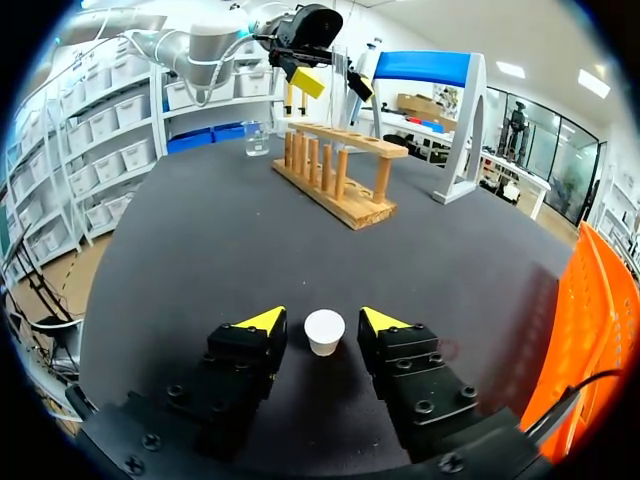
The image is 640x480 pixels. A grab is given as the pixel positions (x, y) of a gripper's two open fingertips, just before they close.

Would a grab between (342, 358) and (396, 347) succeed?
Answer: No

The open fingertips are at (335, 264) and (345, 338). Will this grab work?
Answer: No

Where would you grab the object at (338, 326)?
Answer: [[287, 337], [358, 342]]

